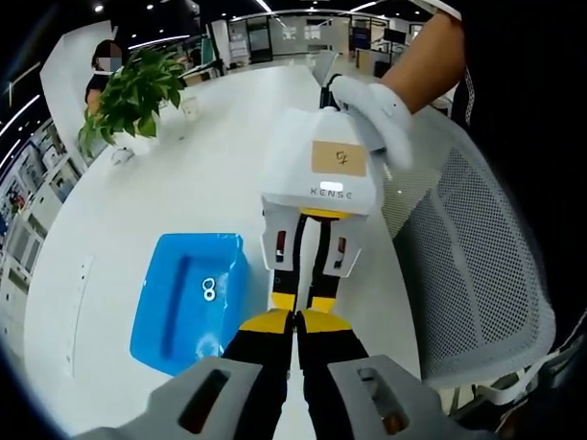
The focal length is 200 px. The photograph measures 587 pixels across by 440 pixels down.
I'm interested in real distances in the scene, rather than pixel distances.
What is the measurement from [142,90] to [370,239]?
2.023 feet

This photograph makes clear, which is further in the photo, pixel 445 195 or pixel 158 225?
pixel 158 225

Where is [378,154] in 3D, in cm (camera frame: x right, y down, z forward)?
(4.6, -3.5, 9.9)

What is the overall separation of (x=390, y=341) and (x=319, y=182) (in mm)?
201

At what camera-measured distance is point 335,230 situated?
0.527 feet

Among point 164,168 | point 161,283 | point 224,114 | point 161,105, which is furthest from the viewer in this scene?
point 161,105

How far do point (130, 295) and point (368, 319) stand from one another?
341 mm

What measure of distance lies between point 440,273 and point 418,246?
7.3 cm

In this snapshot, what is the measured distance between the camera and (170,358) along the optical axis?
170 mm

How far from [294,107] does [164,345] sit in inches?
26.47

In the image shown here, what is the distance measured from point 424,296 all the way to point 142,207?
0.54m

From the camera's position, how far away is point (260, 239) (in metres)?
0.28

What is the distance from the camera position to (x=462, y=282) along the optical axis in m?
0.17

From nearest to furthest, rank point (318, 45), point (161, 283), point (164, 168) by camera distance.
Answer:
1. point (161, 283)
2. point (164, 168)
3. point (318, 45)

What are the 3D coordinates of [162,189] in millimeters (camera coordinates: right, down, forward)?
(-289, -67, 377)

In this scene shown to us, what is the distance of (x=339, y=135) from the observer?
8.8cm

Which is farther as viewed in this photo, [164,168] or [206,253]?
[164,168]

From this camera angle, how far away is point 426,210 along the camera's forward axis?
27.4cm

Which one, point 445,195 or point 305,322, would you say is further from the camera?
point 445,195

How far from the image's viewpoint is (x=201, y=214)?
31.9 centimetres

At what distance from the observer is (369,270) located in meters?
0.24

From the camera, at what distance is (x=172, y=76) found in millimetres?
377

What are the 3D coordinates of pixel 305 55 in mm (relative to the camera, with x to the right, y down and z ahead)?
(337, -4701, 4364)
